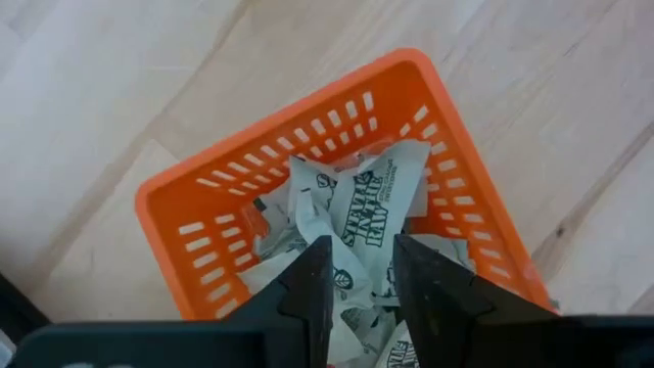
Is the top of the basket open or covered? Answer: Open
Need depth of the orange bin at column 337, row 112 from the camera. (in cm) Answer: approx. 12.4 centimetres
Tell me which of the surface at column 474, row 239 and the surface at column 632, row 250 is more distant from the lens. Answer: the surface at column 632, row 250
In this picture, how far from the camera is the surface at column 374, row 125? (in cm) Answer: approx. 14.4 centimetres
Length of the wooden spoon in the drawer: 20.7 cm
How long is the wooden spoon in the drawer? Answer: 20.7 cm
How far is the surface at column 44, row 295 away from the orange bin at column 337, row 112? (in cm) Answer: approx. 19.7 centimetres
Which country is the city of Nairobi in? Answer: Nairobi is in Kenya.
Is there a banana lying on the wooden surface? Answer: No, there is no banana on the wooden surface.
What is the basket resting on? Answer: A light wooden surface
